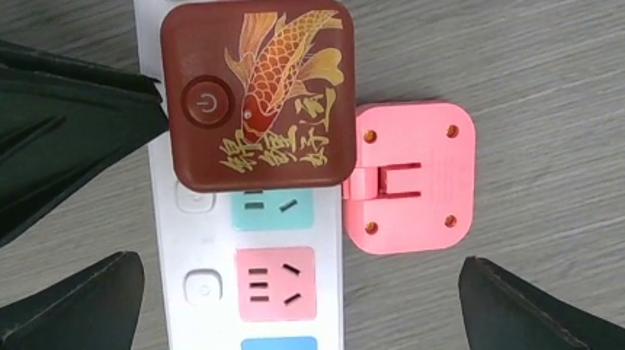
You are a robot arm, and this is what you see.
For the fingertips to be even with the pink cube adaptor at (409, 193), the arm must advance 7.8 cm.
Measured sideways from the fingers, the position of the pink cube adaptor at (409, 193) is 4.6 cm to the right.
